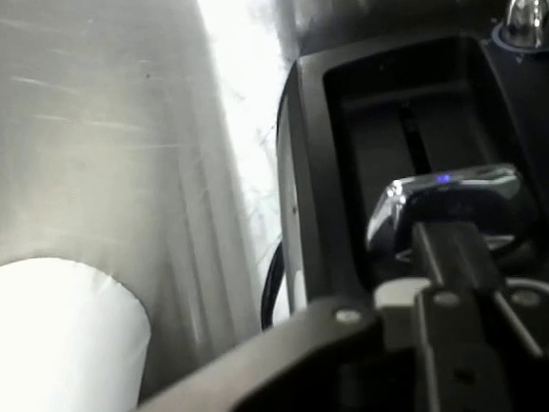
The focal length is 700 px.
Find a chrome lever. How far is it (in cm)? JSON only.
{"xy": [448, 191], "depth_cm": 18.3}
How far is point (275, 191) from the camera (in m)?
0.322
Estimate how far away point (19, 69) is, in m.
0.281
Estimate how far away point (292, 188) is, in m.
0.233
